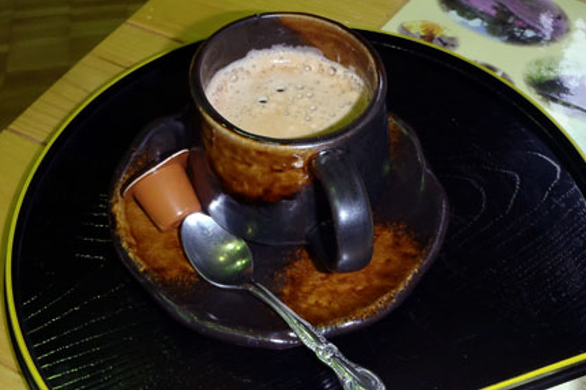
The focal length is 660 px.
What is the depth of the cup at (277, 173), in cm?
29.2
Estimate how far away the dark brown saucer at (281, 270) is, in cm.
31.7
